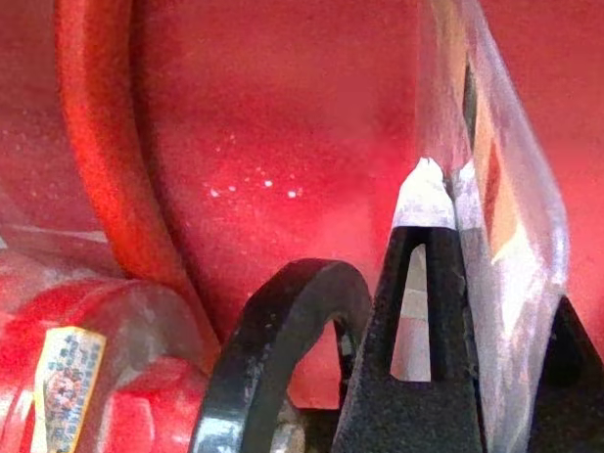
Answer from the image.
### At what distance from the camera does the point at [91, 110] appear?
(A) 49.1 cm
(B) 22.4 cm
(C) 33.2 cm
(B) 22.4 cm

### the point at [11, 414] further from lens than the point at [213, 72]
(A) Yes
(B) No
(B) No

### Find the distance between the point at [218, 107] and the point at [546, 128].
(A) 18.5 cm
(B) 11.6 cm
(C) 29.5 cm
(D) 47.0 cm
(B) 11.6 cm

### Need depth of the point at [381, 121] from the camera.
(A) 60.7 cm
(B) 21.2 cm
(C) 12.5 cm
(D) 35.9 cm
(B) 21.2 cm

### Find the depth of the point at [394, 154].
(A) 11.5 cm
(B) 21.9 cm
(B) 21.9 cm

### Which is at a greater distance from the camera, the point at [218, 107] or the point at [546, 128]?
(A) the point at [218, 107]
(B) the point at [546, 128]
(A) the point at [218, 107]

